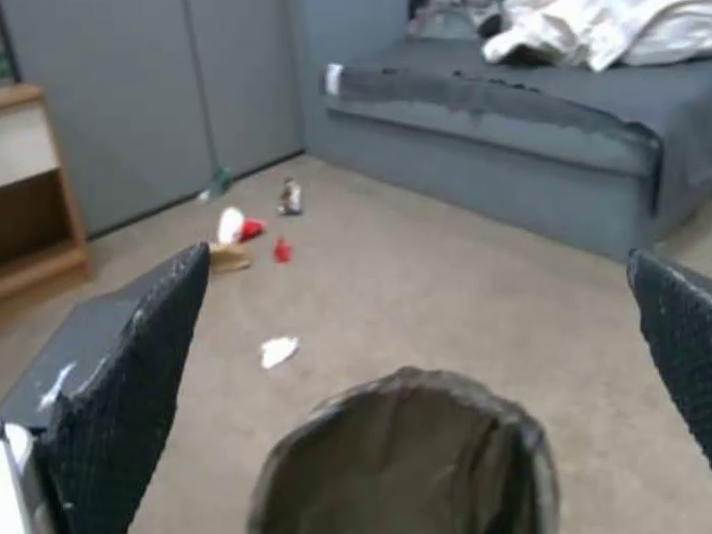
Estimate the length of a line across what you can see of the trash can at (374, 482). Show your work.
Actual span ≈ 25.5 cm
Edges: (258, 482), (556, 482)
Apparent span = 556 - 258 = 298 px
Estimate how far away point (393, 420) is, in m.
0.521
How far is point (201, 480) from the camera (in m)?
0.837
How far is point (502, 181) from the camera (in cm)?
136.9
